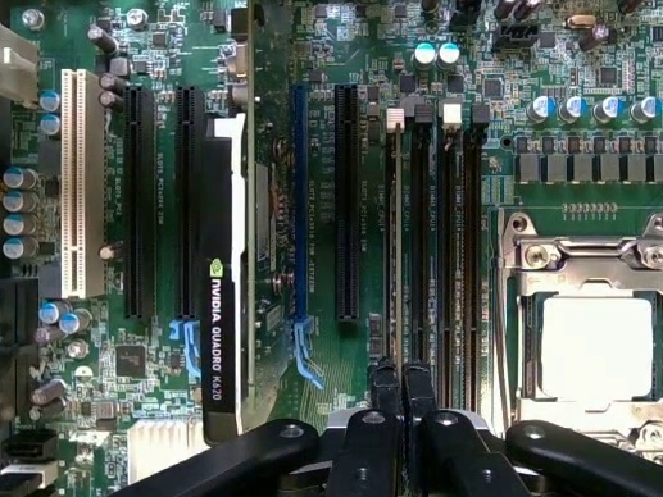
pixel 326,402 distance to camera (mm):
204
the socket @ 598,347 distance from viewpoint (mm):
189
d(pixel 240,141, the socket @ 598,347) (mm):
154
